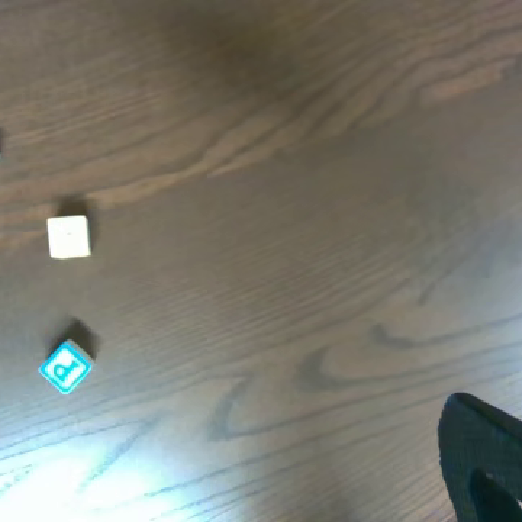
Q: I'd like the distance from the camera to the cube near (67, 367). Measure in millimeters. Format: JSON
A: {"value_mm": 369}
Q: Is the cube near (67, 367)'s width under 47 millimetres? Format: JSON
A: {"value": true}
